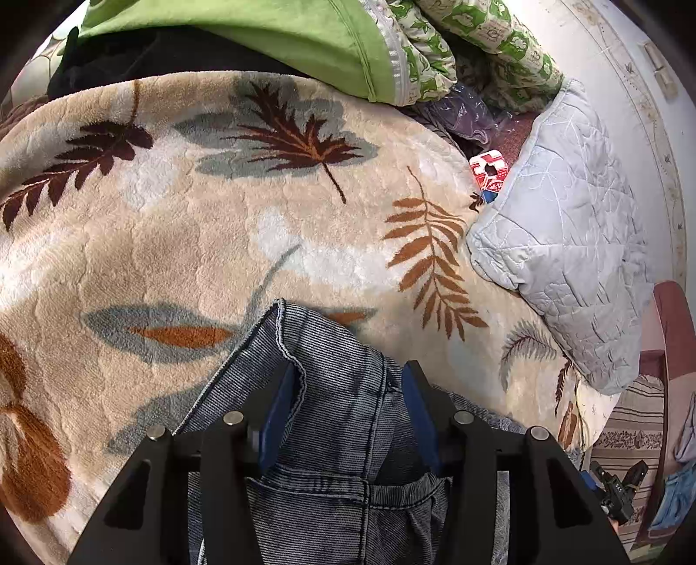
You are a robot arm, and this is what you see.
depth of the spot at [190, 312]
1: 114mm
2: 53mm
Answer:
1: 114mm
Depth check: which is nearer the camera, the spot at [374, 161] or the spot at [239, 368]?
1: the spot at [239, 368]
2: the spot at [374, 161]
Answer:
1: the spot at [239, 368]
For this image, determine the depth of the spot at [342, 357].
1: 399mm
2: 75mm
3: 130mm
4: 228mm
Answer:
3: 130mm
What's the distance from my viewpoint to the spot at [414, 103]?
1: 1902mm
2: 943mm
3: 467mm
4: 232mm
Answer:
4: 232mm
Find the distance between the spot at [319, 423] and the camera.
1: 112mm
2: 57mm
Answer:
1: 112mm
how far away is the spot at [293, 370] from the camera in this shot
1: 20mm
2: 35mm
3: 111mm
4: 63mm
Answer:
3: 111mm
